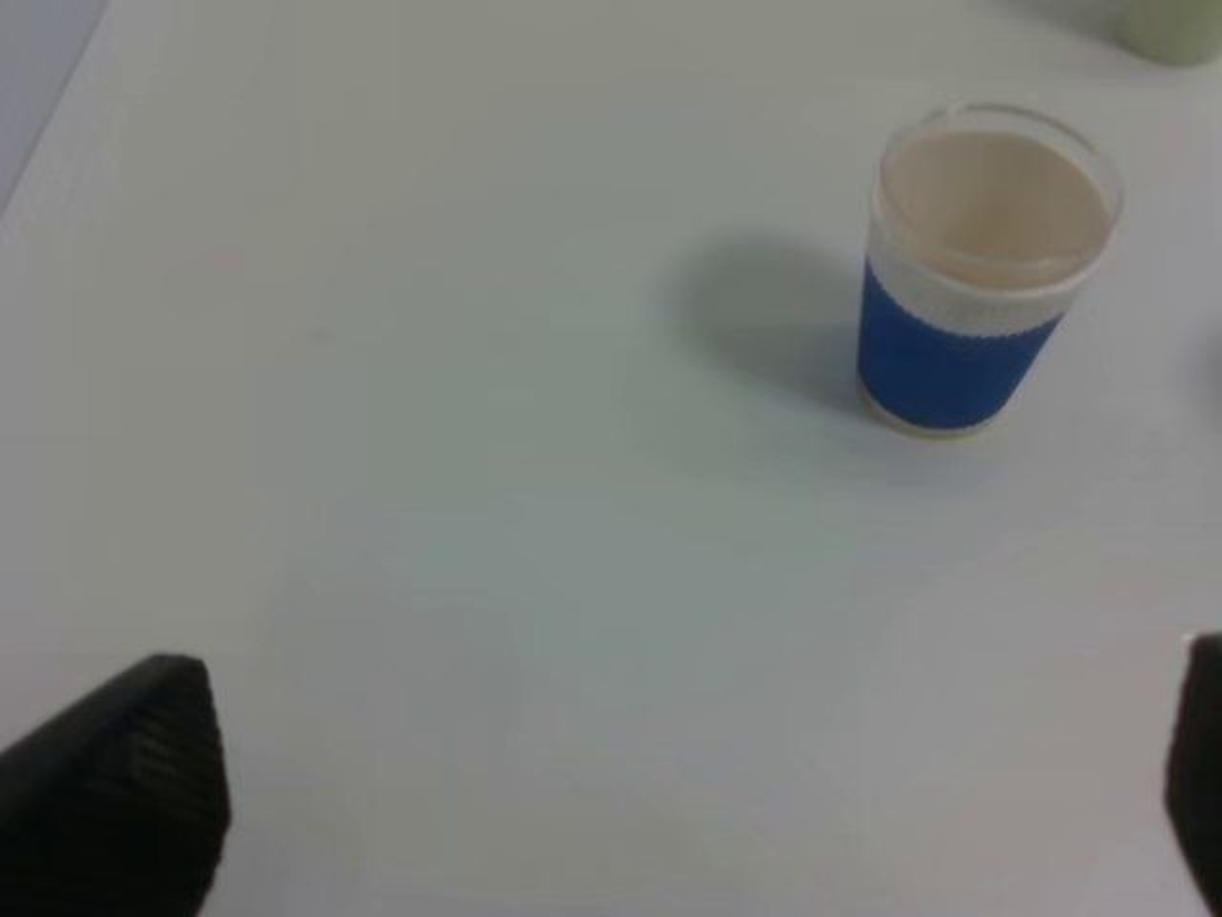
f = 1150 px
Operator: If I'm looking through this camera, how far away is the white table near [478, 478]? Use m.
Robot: 0.386 meters
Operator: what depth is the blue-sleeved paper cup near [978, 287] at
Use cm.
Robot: 32.3 centimeters
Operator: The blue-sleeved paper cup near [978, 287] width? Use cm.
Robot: 6.2 centimeters
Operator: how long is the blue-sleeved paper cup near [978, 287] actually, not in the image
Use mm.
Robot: 106 millimeters
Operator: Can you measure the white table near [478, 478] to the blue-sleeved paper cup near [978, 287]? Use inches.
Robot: 6.6 inches
